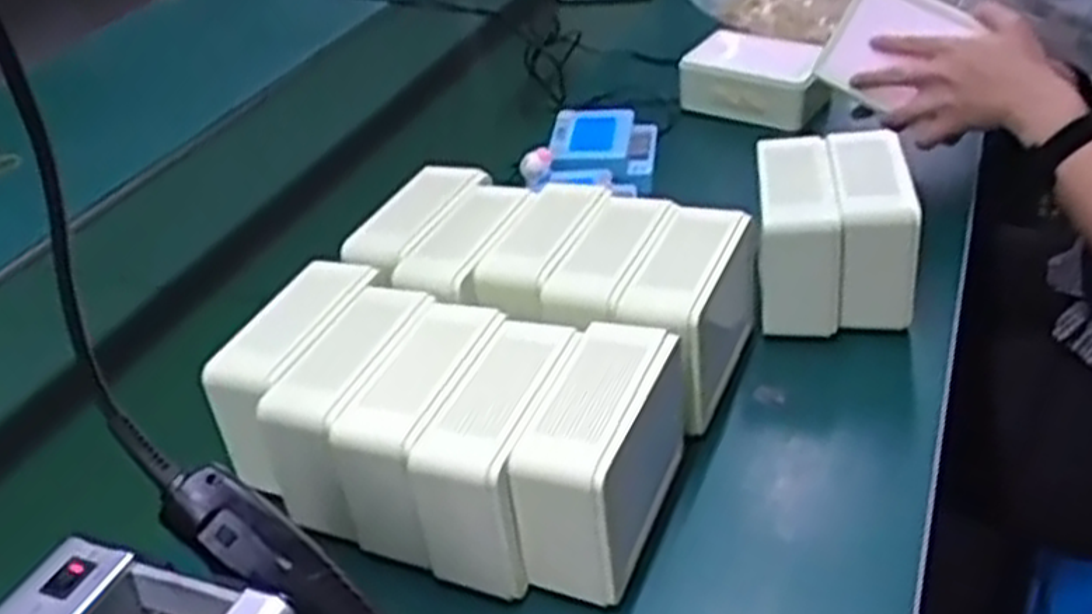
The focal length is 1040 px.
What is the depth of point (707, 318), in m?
0.683
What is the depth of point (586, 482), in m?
0.587
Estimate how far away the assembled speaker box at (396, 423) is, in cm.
64.2
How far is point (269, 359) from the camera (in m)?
0.665
